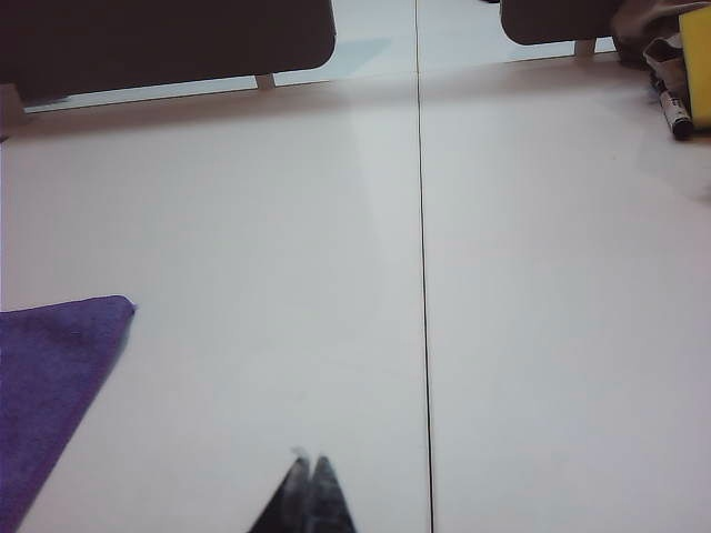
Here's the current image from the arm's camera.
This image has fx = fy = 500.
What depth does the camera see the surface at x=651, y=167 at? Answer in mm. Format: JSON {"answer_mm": 405}
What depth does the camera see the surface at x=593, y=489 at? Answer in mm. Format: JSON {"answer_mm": 205}
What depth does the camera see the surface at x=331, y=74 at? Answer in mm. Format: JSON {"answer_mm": 713}
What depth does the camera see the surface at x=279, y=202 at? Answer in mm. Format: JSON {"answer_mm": 433}
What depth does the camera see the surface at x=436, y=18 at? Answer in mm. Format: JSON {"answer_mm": 897}
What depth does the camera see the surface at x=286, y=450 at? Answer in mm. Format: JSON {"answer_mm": 237}
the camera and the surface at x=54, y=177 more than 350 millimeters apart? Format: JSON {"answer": true}
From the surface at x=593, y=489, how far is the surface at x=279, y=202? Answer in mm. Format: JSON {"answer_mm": 316}
